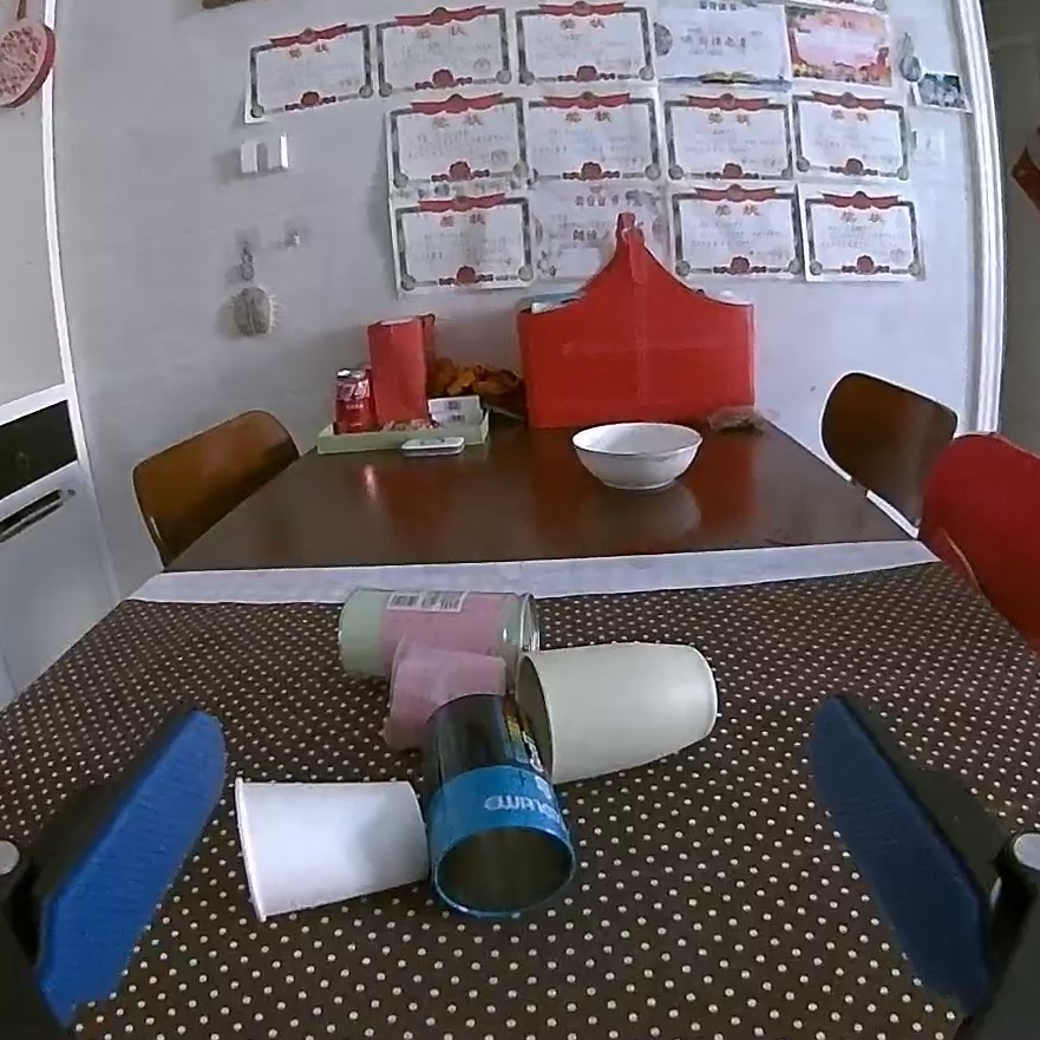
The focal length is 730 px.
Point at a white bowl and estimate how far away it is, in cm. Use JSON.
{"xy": [614, 464], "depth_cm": 90.9}
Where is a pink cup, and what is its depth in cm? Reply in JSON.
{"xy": [430, 677], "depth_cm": 43.4}
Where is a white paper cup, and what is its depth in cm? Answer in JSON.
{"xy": [607, 708], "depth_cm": 37.7}
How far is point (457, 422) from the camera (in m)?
1.302
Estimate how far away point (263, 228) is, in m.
1.397
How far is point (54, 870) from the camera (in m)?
0.065
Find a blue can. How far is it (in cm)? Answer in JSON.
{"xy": [502, 852], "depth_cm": 31.4}
